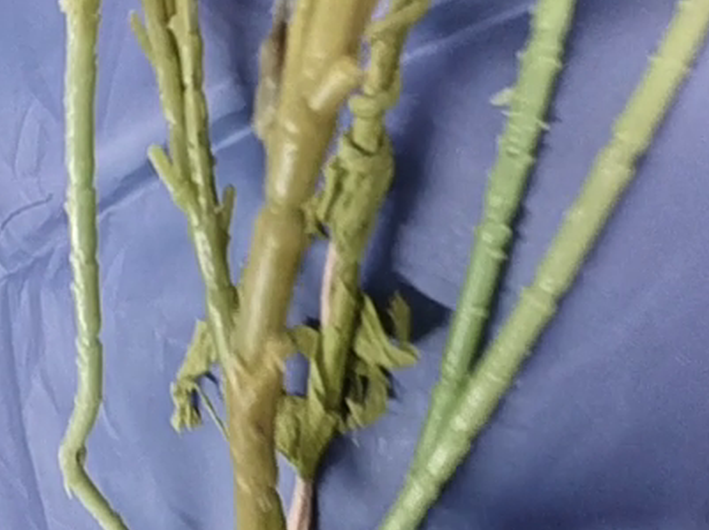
How far is pixel (524, 163) from where the picture was taken? I need it in cm. Leave out the unit. -> 8.3
Estimate the camera's range to pixel (573, 331). I need it in cm. Leave out the unit. -> 8.6
What's the camera depth reading for pixel (82, 193)? I need it in cm. Leave out the unit. -> 11.7
How much farther from the viewer is pixel (110, 241) than pixel (541, 276)? I need it in cm. Leave out the unit. -> 3.6
